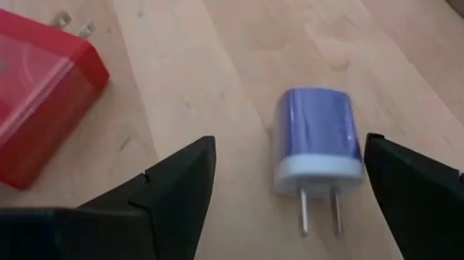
Q: If a robot used the small purple plug block near (319, 140)'s position as its estimate of where the red block near (22, 104) is, which way would that estimate be off in the image, left or right? Return JSON.
A: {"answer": "right"}
Q: If the red block near (22, 104) is dragged toward the small purple plug block near (319, 140), which side of the red block near (22, 104) leads, right or left? Return JSON.
A: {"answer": "right"}
